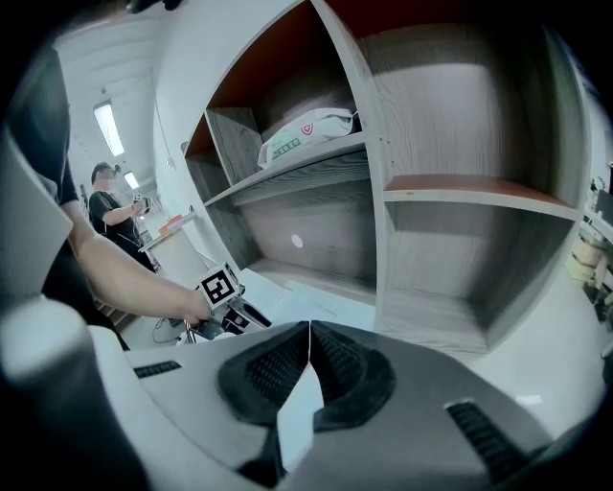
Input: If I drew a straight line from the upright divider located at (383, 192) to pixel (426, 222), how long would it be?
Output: I get 17.0 centimetres.
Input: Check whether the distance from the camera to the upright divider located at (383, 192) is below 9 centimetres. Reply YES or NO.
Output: NO
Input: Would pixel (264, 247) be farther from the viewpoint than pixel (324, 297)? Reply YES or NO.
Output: YES
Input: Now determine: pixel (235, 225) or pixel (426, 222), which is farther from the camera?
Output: It's pixel (235, 225).
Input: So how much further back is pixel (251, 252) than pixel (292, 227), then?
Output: Something like 21.5 centimetres.
